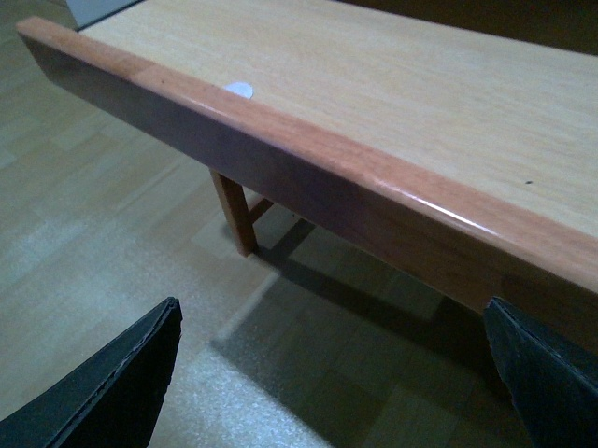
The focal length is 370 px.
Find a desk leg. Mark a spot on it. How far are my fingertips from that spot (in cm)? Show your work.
Where the fingertips would meet: pixel (328, 311), depth: about 10.0 cm
Desk leg: pixel (231, 195), depth: about 82.7 cm
Forward = object depth - fingertip depth = 82.7 - 10.0 = 72.7 cm
Right of the fingertips: about -15.9 cm
Down from the fingertips: about -9.6 cm
Total distance = sqrt(forward^2 + right^2 + down^2) = sqrt(72.7^2 + (-15.9)^2 + (-9.6)^2) = 75.0 cm
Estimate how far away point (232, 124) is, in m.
0.166
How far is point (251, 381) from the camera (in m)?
0.791
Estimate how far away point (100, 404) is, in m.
0.065
